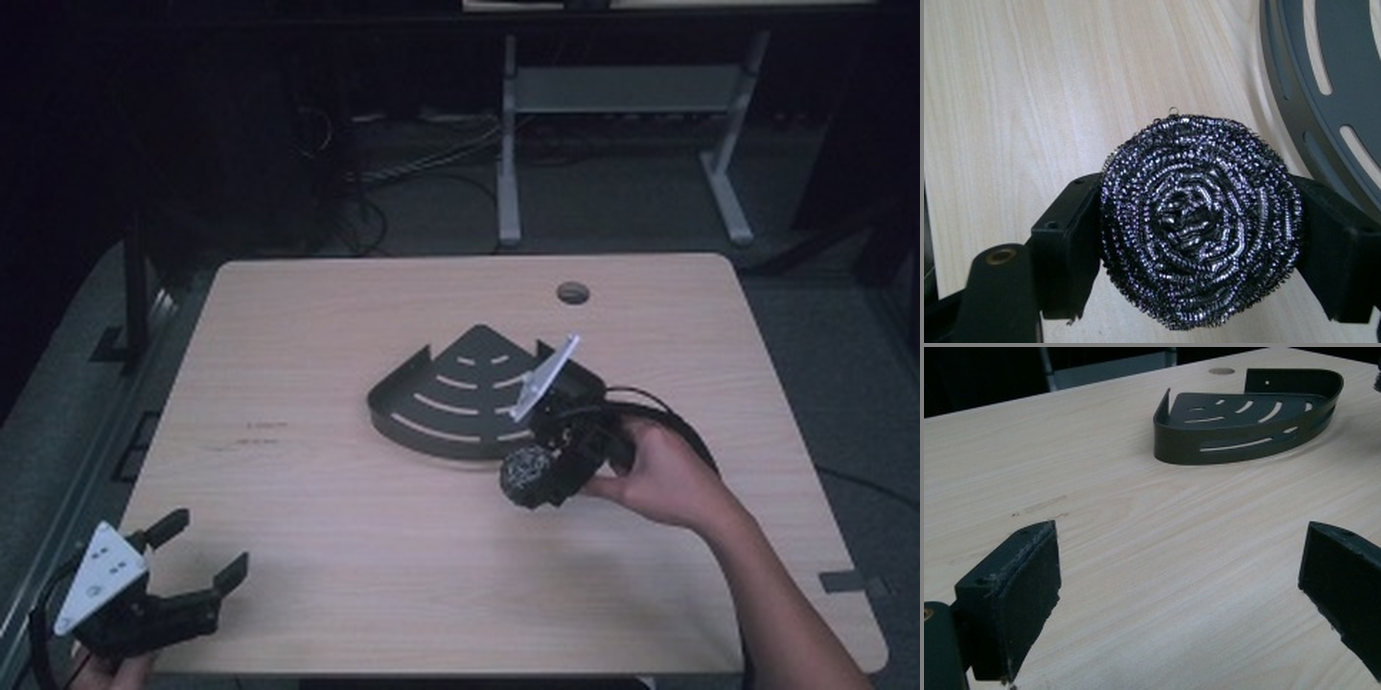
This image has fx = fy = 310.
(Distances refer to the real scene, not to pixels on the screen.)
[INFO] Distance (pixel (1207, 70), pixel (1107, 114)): 7.0 cm.
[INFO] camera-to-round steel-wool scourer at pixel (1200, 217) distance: 6.9 cm.
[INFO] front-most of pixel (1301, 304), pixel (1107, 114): Pixel (1301, 304).
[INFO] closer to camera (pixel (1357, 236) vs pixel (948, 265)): Pixel (1357, 236).
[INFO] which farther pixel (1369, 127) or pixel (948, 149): Pixel (948, 149).
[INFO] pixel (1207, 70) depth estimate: 19.8 cm.
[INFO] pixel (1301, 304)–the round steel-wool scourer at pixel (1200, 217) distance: 13.5 cm.
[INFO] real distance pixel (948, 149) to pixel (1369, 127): 26.7 cm.
